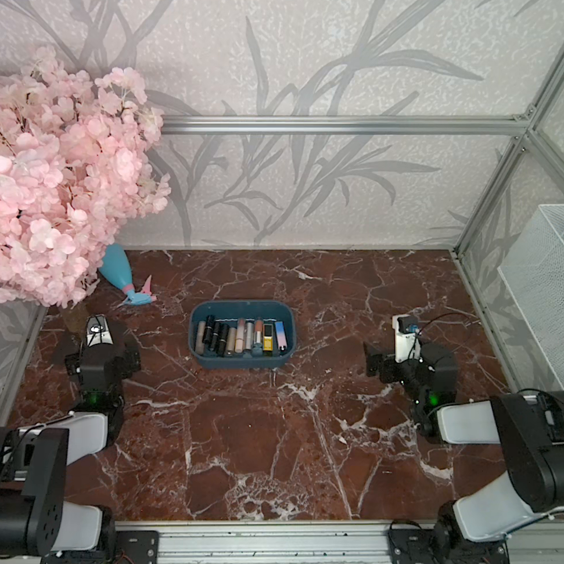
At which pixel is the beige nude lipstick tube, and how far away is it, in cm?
(199, 348), 100.6 cm
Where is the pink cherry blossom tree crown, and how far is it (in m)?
(38, 210), 0.648 m
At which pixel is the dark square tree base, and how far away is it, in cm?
(71, 352), 85.4 cm
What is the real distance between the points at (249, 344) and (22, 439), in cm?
58.4
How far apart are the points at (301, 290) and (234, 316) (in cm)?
21.4
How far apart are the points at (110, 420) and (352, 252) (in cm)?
82.9
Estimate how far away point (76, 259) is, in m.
0.66
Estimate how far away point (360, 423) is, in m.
0.91
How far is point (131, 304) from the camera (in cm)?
110.6
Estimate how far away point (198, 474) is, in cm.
84.0
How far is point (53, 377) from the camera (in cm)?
98.2
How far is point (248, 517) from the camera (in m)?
0.79
